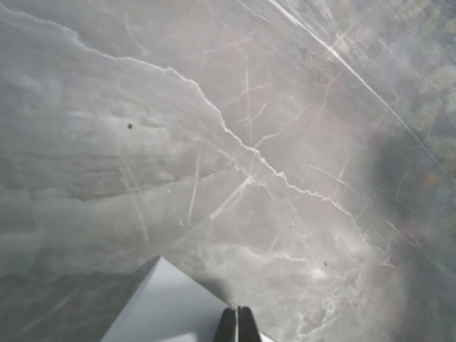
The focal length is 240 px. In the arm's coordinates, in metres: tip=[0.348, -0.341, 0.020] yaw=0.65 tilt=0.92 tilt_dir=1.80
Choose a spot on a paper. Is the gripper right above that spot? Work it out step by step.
Paper: at (159, 303)
Where the gripper would land: (232, 317)
Error right in the picture ~ -0.030 m
Error up in the picture ~ 0.007 m
Picture right, in the arm's axes = (cos(yaw), sin(yaw)) = (cos(0.65), sin(0.65)) = (0.796, 0.605)
Picture up, in the arm's axes = (-sin(yaw), cos(yaw)) = (-0.605, 0.796)
Move = error right * picture right + error up * picture up = -0.030 * (0.796, 0.605) + 0.007 * (-0.605, 0.796) = (-0.028, -0.013) m
Target = tip + move = (0.348, -0.341) + (-0.028, -0.013) = (0.320, -0.354) m
Length of the move = sqrt((-0.028)**2 + (-0.013)**2) = 0.031 m
Lined up (within 0.02 m)? 0.031 >= 0.02, so no
